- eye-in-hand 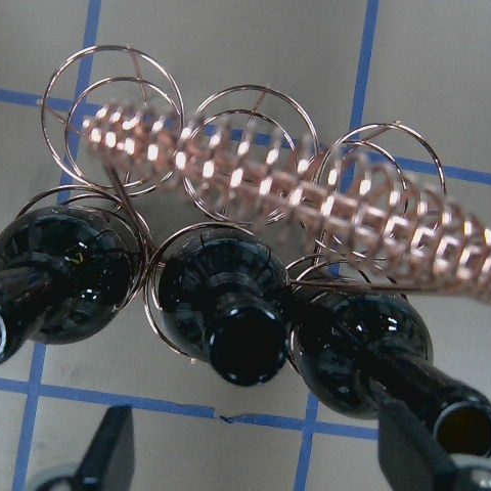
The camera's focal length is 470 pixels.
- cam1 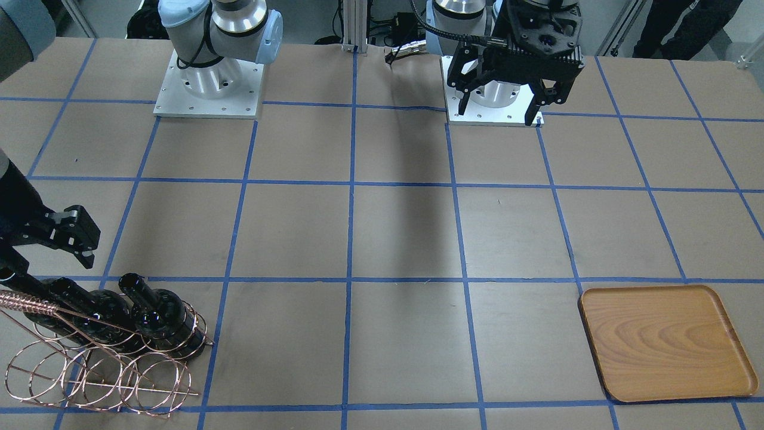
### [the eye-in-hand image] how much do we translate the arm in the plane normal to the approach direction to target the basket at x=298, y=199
3mm to the right, 74mm up

